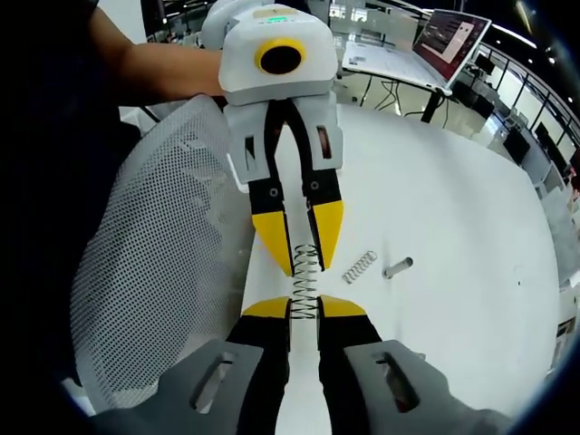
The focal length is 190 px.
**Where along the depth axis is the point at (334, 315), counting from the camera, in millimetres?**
83

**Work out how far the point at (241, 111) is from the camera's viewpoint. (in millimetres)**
118

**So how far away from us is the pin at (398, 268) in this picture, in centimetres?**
19.6

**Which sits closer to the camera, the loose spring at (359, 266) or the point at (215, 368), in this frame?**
point at (215, 368)

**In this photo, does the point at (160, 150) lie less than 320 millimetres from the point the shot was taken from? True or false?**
true

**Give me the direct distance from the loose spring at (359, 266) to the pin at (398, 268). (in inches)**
2.2

